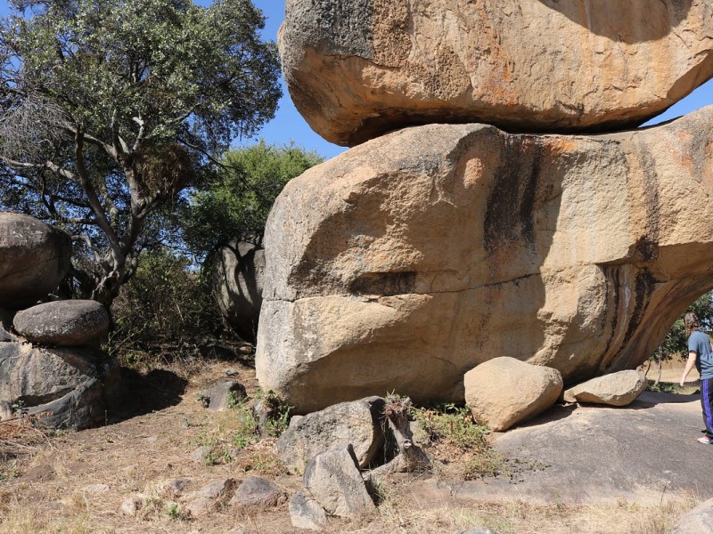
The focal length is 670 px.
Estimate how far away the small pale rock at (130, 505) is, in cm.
526.6
